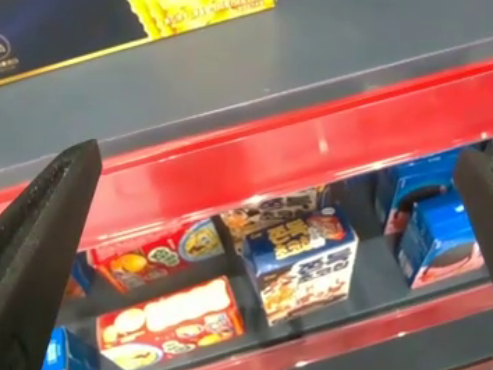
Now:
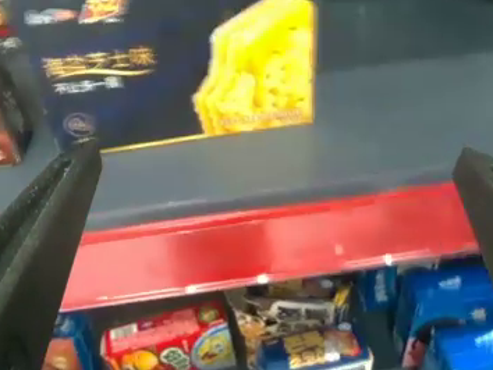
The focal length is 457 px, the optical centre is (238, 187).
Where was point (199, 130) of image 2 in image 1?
[142, 33]
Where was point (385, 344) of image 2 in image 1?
[367, 215]
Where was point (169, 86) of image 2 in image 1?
out of view
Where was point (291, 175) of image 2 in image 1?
[258, 82]
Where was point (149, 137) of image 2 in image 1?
[82, 49]
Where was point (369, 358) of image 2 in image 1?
[354, 239]
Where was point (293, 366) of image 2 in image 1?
[279, 257]
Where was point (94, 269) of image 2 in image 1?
hidden
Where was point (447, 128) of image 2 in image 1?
out of view
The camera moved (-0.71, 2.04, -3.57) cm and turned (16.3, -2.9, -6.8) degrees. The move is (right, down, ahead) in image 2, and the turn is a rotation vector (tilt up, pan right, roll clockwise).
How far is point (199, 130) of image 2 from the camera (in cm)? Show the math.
Match in image 1: (142, 33)
Lens distortion: small
Without the rotation = (142, 33) rotated by (-16.3, 2.9, 6.8) degrees = (181, 161)
Disparity in y = 161 - 130 = 31 px
Pixels from centre = 161 - 187 = -26 px
Depth = (focal length * move down - pixels from centre * move ahead) / disparity = (457 * 2.04 - (-26) * (-3.57)) / 31 = (932.28 - 92.82) / 31 = 839.46 / 31 = 27.1 cm
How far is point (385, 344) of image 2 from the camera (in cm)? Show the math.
Match in image 1: (367, 215)
Lens distortion: small
Without the rotation = (367, 215) rotated by (-16.3, 2.9, 6.8) degrees = (389, 371)
Disparity in y = 371 - 344 = 27 px
Pixels from centre = 371 - 187 = 184 px
Depth = (focal length * move down - pixels from centre * move ahead) / disparity = (457 * 2.04 - 184 * (-3.57)) / 27 = (932.28 - (-656.88)) / 27 = 1589.16 / 27 = 58.9 cm
